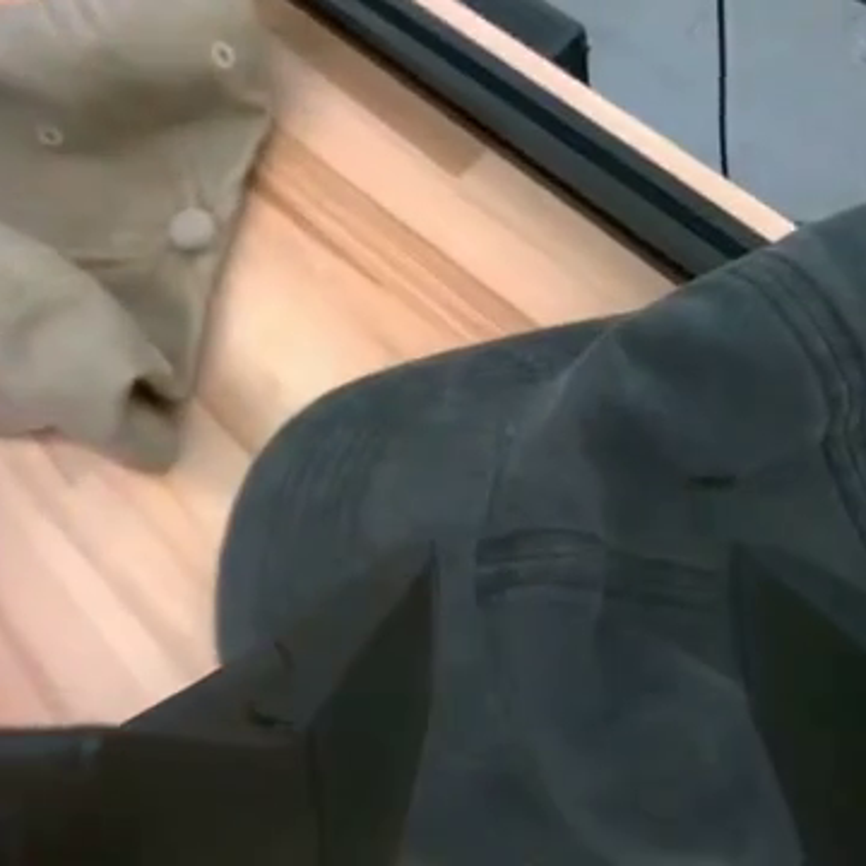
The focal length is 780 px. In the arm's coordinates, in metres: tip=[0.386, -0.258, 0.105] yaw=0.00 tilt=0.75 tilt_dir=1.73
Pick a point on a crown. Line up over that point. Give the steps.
Crown: at (585, 631)
Spot straight below the gripper: (613, 634)
Gap right in the picture ≈ -0.006 m
Gap up in the picture ≈ 0.001 m
Picture right, in the arm's axes = (cos(yaw), sin(yaw)) = (cos(0.00), sin(0.00)) = (1.000, 0.000)
Picture up, in the arm's axes = (-sin(yaw), cos(yaw)) = (0.000, 1.000)
Move = gap right × picture right + gap up × picture up = -0.006 × (1.000, 0.000) + 0.001 × (0.000, 1.000) = (-0.006, 0.001) m
Goal = tip + move = (0.386, -0.258) + (-0.006, 0.001) = (0.380, -0.257) m
Distance to move = √((-0.006)² + 0.001²) = 0.006 m
Lined up before the move (within 0.02 m)? 0.006 < 0.02, so yes
